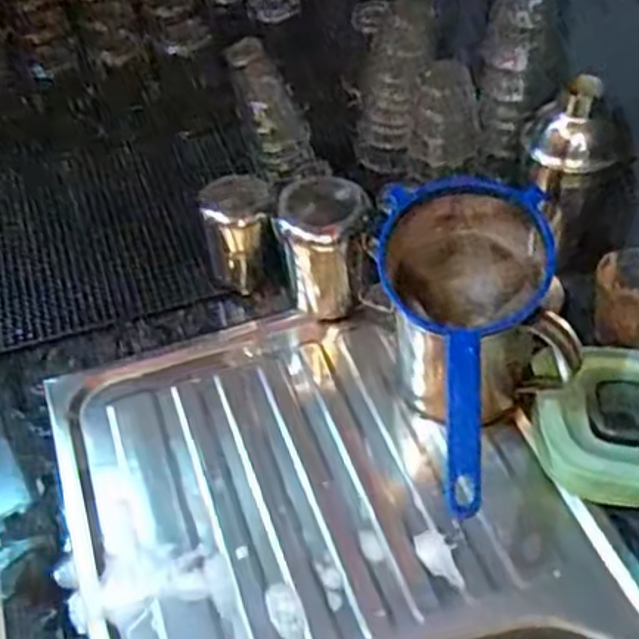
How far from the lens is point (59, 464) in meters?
0.717

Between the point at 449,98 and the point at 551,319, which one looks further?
the point at 449,98

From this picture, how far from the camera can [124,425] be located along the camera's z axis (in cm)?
74.9

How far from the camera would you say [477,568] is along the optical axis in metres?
0.638

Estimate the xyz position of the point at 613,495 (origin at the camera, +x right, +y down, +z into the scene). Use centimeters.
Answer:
(22.7, 13.6, 65.9)

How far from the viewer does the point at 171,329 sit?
0.810 metres

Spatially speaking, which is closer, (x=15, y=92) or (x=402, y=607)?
(x=402, y=607)

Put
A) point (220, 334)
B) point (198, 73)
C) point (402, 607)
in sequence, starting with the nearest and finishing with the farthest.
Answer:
1. point (402, 607)
2. point (220, 334)
3. point (198, 73)

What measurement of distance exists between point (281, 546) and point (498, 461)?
20.1 cm

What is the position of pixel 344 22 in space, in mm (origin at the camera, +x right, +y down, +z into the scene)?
(28, -338, 960)

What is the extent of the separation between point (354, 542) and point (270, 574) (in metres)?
0.070

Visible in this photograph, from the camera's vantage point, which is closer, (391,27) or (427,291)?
(427,291)

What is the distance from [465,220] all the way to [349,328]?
17.0 centimetres

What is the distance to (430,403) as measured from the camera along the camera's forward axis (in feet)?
2.393

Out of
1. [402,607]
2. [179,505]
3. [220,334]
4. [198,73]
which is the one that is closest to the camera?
[402,607]

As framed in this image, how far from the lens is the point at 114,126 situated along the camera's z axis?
41.50 inches

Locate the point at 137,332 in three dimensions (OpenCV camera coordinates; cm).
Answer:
(-17.3, 1.3, 80.2)

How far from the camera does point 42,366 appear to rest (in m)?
0.787

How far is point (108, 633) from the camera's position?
61.4 cm

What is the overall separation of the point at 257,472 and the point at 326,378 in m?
0.142

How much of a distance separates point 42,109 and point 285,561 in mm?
653

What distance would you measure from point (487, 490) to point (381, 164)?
0.351m

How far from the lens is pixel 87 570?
64.9cm
